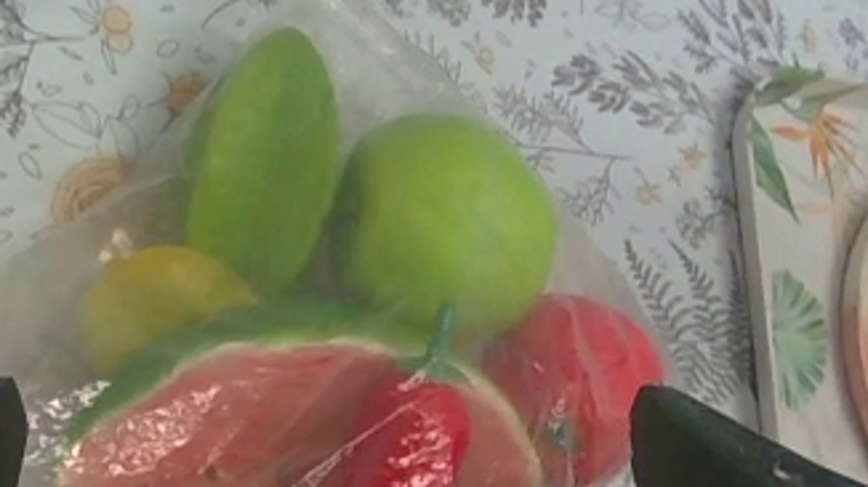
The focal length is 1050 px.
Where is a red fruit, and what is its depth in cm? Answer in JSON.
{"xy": [576, 365], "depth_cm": 35.0}
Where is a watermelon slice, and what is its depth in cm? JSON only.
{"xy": [238, 408], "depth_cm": 28.9}
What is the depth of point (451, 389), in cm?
29.0
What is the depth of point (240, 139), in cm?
33.9
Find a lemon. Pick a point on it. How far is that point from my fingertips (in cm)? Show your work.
Where the fingertips would meet: pixel (323, 410), depth ≈ 14.9 cm
Lemon: pixel (150, 294), depth ≈ 32.7 cm
Forward = object depth - fingertip depth = 32.7 - 14.9 = 17.8 cm
Right of the fingertips ≈ -5.6 cm
Down from the fingertips ≈ -1.5 cm
Straight-line distance = sqrt(forward^2 + right^2 + down^2) = sqrt(17.8^2 + (-5.6)^2 + (-1.5)^2) = 18.7 cm
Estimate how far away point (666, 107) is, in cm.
52.0
